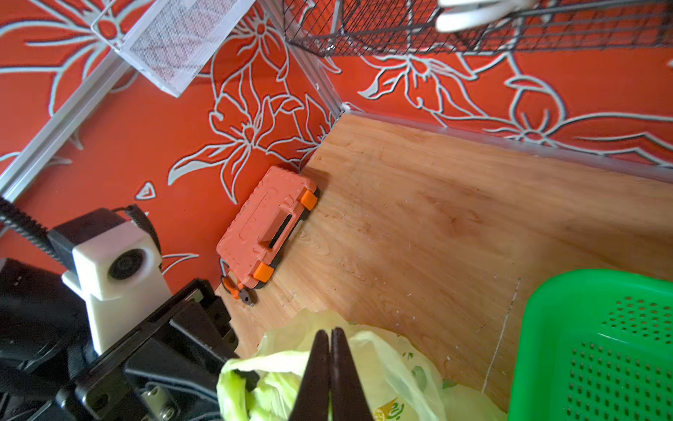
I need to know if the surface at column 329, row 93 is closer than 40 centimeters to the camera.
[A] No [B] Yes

[A] No

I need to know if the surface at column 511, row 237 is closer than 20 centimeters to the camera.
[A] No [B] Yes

[A] No

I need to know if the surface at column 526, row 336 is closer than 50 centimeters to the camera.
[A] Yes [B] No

[A] Yes

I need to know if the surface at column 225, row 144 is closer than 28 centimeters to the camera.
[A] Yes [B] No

[B] No

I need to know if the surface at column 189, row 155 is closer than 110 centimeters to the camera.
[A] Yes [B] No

[A] Yes

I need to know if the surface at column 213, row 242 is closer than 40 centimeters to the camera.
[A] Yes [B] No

[B] No

